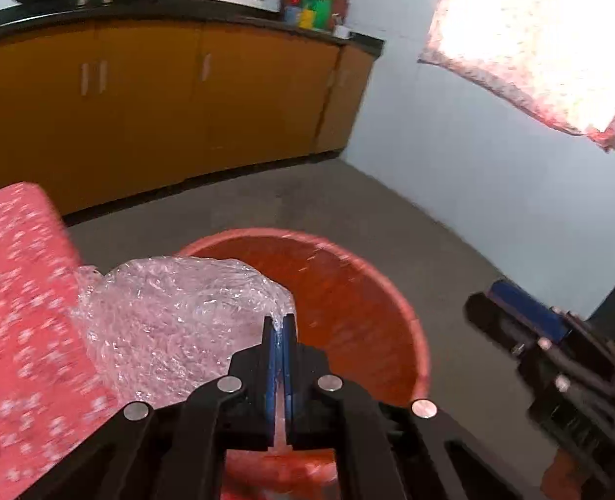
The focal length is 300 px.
At what distance from the camera does the surface at (x=113, y=158) appear?
1. 410 cm
2. 85 cm
3. 187 cm
4. 39 cm
2
the surface at (x=478, y=149) or the surface at (x=128, y=104) nearer to camera
1. the surface at (x=128, y=104)
2. the surface at (x=478, y=149)
1
depth check: the surface at (x=118, y=318) vs the surface at (x=431, y=57), which is farther
1. the surface at (x=431, y=57)
2. the surface at (x=118, y=318)
1
From this vantage point, how far off is the surface at (x=371, y=26)?
1. 147 cm
2. 70 cm
3. 33 cm
4. 16 cm
1
Tell me the distance from the viewpoint to the surface at (x=268, y=124).
1. 34 cm
2. 17 cm
3. 67 cm
4. 132 cm
4
Measure the straight-line distance from the surface at (x=431, y=57) to the surface at (x=478, y=149).
1. 23 cm
2. 36 cm
3. 91 cm
4. 57 cm
4
